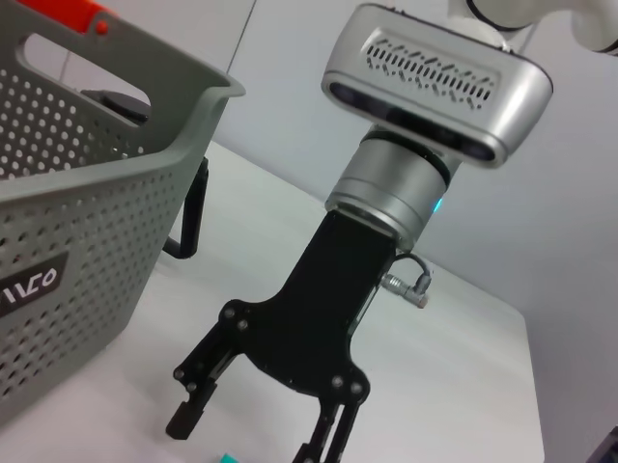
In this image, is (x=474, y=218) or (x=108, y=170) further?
(x=474, y=218)

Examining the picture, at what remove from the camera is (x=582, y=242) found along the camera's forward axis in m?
0.847

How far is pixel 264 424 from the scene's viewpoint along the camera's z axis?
1.301 ft

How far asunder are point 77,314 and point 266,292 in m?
0.270

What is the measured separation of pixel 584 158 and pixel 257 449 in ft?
2.166

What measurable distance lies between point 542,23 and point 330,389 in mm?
698

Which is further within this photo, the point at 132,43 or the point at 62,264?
the point at 132,43

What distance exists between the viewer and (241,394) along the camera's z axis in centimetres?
41.3

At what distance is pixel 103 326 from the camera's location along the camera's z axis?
36.0 cm

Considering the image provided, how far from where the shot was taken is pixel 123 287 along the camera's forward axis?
0.355 m

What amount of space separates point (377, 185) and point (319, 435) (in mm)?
131

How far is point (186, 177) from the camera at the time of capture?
0.361m

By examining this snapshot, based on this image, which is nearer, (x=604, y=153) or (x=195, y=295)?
(x=195, y=295)

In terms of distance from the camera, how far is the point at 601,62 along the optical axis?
0.791m

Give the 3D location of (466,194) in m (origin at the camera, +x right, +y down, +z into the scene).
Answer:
(0.246, -0.062, 0.885)

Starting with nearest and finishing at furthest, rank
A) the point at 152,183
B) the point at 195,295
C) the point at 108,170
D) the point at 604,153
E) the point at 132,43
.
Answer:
the point at 108,170, the point at 152,183, the point at 132,43, the point at 195,295, the point at 604,153

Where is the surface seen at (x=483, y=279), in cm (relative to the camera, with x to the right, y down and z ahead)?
(27.7, 6.7, 90.5)

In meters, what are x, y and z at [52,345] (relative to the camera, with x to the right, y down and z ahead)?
(-0.127, 0.056, 0.302)

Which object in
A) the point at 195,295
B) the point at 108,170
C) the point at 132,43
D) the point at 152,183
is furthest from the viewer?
the point at 195,295

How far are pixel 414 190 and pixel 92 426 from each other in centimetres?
22.1

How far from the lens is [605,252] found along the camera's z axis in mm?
840

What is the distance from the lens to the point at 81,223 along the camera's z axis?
263mm

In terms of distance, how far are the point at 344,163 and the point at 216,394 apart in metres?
0.592
